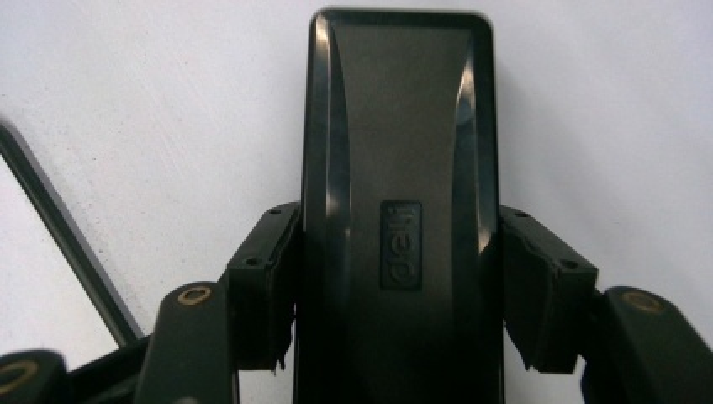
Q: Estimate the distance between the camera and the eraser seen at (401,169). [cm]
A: 8.0
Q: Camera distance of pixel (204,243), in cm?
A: 11.9
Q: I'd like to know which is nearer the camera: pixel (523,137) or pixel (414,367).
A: pixel (414,367)
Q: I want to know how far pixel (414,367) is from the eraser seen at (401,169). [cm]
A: 4.2
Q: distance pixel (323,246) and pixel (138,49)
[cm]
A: 10.7
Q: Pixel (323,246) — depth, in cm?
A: 7.8
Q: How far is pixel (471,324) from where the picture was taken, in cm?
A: 7.6
